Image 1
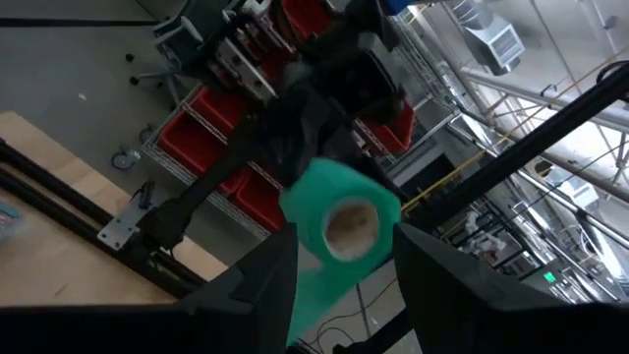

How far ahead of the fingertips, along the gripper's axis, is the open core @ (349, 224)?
5.6 centimeters

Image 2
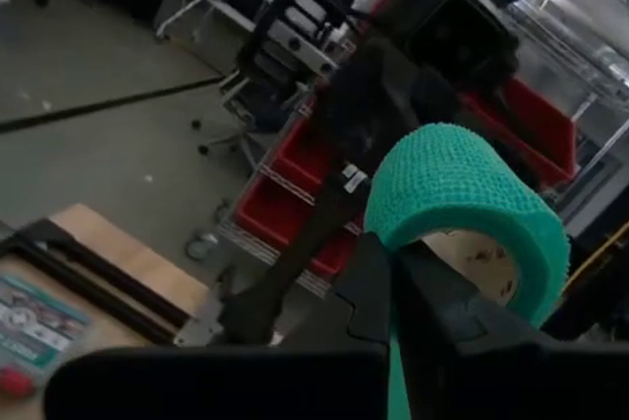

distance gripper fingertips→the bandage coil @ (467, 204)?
2.4 centimeters

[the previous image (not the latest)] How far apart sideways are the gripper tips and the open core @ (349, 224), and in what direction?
Right 0.7 centimeters

